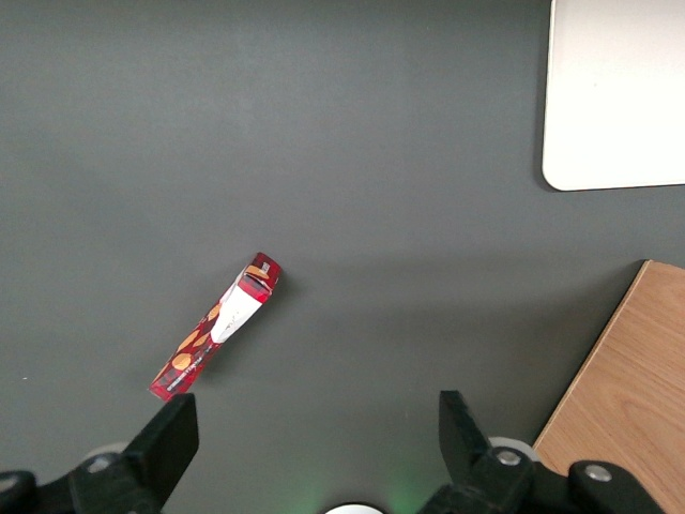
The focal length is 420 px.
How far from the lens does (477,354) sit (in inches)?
25.25

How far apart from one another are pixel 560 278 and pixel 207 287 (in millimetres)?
521

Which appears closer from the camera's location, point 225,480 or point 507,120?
point 507,120

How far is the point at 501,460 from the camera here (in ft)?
0.333

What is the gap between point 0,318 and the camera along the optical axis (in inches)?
24.23

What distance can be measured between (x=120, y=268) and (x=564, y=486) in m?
0.629

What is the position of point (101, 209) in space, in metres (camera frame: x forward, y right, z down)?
(0.577, -0.342, -0.074)

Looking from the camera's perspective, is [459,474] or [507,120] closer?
[459,474]

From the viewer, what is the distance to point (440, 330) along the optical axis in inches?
24.81

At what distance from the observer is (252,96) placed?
21.38 inches

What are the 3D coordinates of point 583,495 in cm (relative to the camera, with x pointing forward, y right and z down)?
(9.0, 5.2, 5.1)

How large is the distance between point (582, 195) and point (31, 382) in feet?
2.860

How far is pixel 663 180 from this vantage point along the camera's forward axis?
0.576m

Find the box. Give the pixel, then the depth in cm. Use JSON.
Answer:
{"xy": [216, 327], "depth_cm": 50.7}

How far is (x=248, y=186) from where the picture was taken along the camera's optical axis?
1.878 feet

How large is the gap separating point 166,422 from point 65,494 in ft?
0.098

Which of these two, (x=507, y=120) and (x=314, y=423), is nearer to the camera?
(x=507, y=120)

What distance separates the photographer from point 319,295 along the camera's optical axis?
2.014ft
